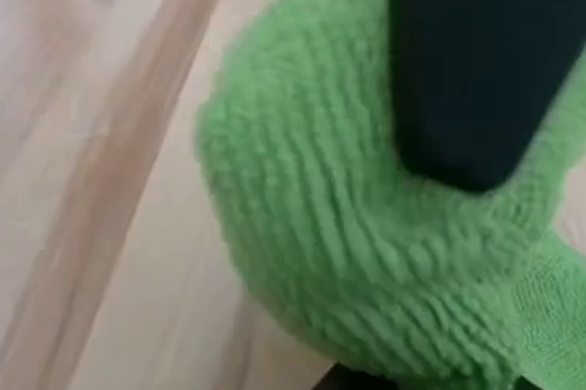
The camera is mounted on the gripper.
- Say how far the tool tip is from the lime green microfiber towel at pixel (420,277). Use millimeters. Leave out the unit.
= 44
